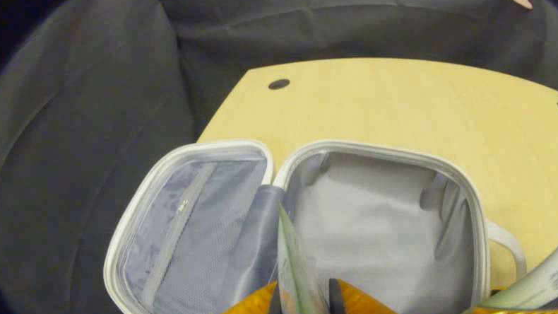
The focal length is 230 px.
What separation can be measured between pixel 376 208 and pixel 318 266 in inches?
4.52

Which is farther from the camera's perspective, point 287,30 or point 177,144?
point 177,144

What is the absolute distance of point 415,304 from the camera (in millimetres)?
158

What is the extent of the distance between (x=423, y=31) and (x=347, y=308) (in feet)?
3.101

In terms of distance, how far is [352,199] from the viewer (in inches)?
11.26

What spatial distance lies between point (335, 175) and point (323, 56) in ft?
2.377

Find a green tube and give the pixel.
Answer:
(297,275)

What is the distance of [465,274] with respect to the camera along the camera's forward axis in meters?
0.138

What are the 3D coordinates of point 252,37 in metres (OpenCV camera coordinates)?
(-0.132, -0.597, 0.851)

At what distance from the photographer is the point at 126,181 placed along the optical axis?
73.2 cm

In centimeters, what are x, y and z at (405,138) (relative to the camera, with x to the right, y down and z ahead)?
(22.1, -4.2, 34.9)

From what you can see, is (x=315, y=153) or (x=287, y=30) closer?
(x=315, y=153)

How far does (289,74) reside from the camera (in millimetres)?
650

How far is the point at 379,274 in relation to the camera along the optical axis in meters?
0.204

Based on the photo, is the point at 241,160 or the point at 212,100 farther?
the point at 212,100

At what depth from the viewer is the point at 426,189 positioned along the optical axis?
234mm

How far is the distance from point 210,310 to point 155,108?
3.174ft

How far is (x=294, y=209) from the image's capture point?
0.942 ft

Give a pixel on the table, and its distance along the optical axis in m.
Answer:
(421, 111), 0.386 m
